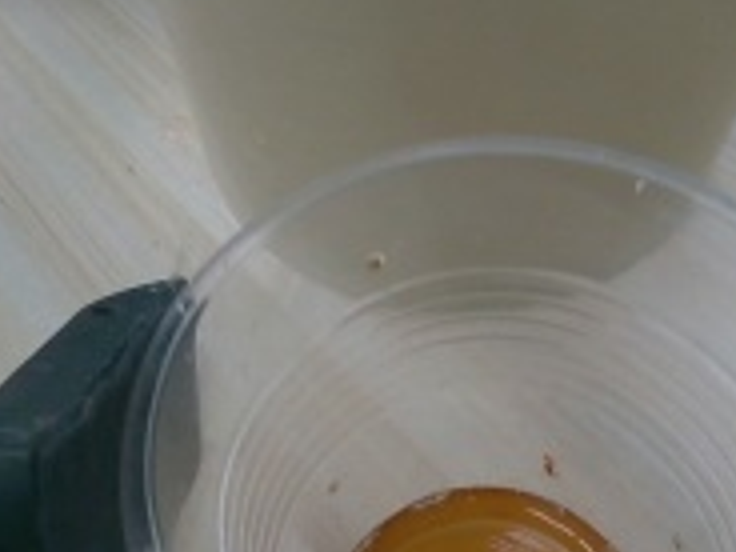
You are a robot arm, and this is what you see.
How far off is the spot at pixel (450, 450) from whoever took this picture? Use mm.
roughly 150 millimeters
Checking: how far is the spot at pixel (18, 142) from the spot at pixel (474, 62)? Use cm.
roughly 14.4 centimeters
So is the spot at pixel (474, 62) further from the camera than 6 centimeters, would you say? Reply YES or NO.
YES
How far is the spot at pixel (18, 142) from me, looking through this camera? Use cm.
roughly 23.8 centimeters
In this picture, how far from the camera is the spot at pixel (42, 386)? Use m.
roughly 0.074 meters
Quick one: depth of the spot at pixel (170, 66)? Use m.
roughly 0.253 meters
